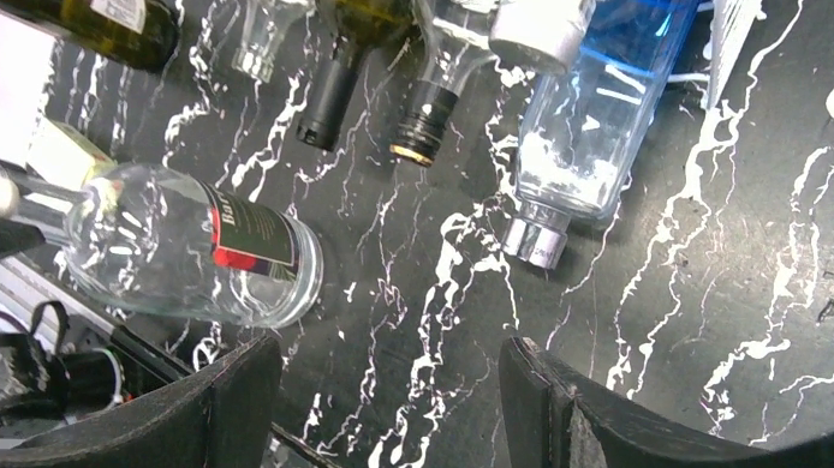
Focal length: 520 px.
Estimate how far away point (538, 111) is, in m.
0.264
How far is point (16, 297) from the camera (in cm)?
63.3
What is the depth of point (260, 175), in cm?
45.3
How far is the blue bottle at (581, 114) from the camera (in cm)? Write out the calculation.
Physical span ≈ 5.9 cm
Endpoints: (534, 94), (641, 139)
Span in pixels = √((641 - 534)² + (139 - 94)²) = 116 px
Distance = focal length × physical span / span in pixels = 520 × 5.9 / 116 = 26.4 cm
